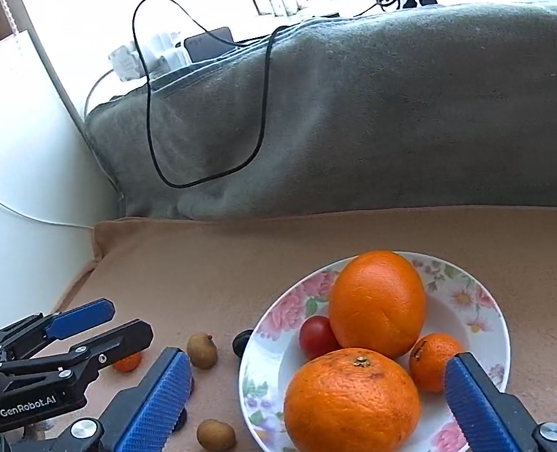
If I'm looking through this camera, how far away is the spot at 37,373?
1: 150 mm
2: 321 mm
1

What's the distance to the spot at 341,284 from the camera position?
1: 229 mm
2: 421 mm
1

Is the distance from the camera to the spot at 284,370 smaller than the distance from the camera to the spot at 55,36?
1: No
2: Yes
2

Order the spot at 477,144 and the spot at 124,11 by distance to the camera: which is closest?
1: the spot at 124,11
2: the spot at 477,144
2

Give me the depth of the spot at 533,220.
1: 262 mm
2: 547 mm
1

